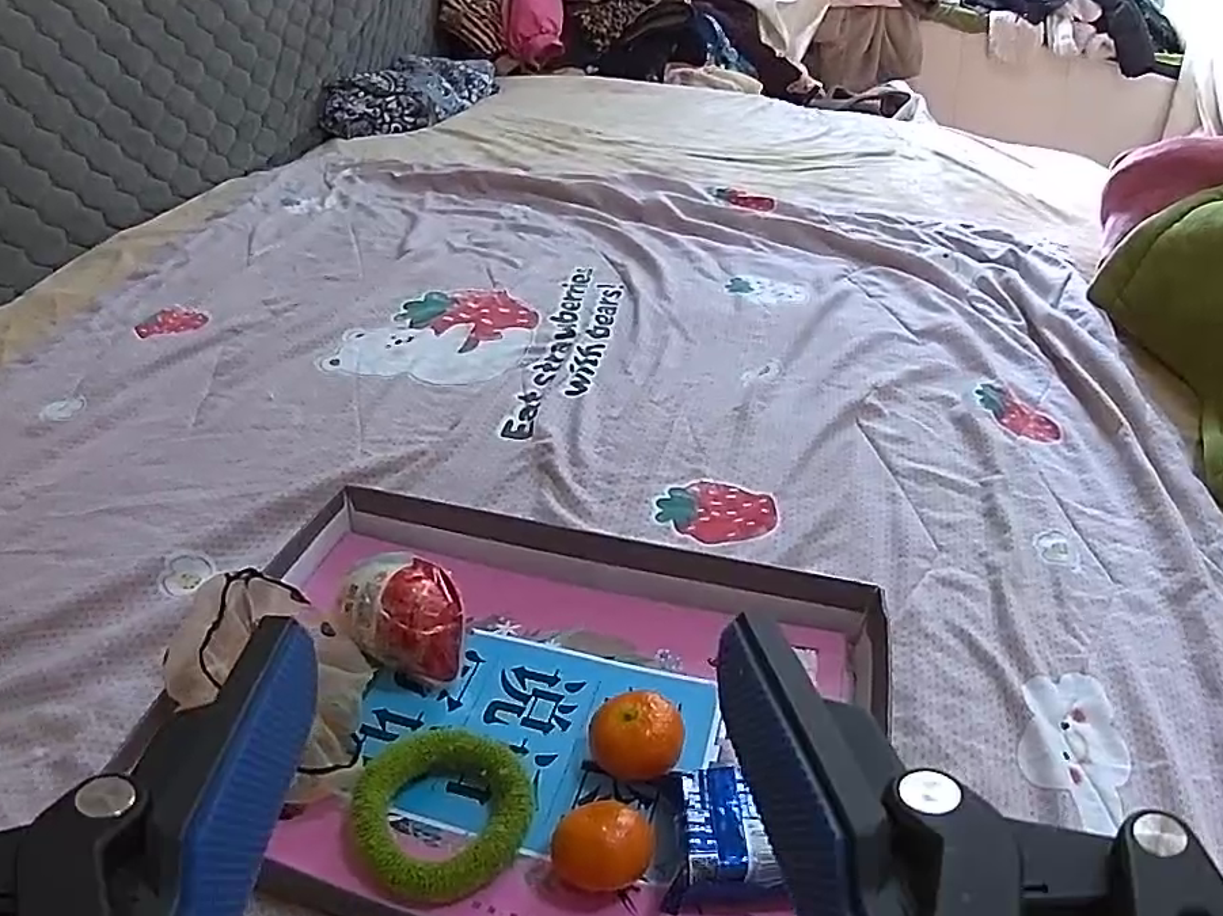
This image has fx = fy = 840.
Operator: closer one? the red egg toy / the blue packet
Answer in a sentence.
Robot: That would be the blue packet.
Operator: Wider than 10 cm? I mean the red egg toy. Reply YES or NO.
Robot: NO
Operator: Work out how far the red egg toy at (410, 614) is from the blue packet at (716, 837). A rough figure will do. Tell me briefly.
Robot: Around 16 cm.
